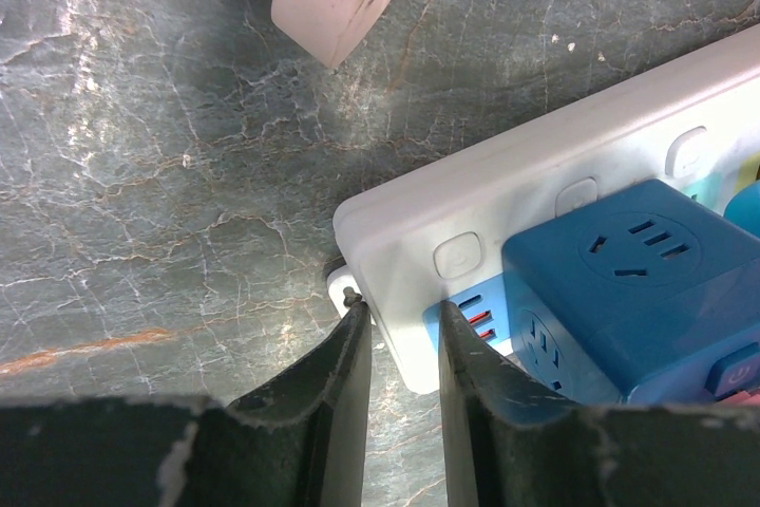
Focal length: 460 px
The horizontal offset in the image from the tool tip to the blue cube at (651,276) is 0.063 m right.
